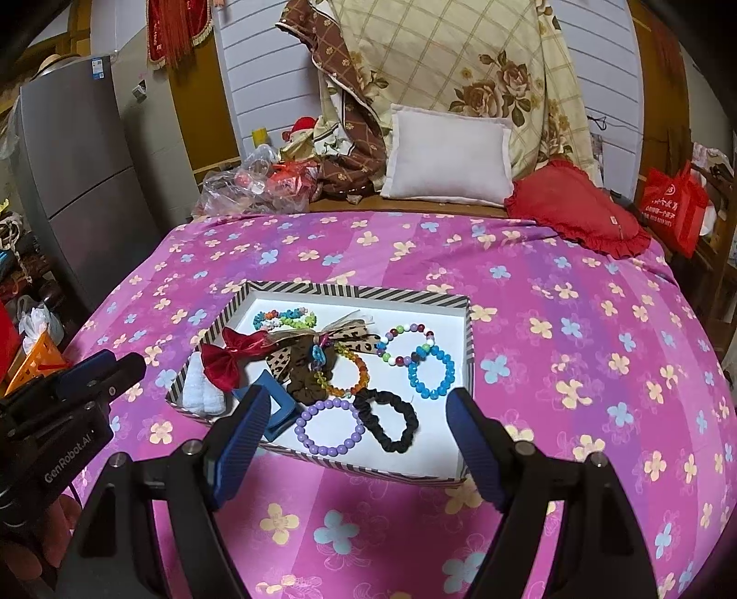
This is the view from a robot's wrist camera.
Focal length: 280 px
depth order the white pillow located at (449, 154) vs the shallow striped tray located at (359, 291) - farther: The white pillow
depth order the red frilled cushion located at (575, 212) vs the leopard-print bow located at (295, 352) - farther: The red frilled cushion
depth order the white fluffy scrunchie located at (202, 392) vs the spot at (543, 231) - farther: The spot at (543, 231)
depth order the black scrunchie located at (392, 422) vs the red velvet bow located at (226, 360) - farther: The red velvet bow
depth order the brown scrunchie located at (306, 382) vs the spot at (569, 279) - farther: The spot at (569, 279)
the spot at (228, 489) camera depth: 69 mm
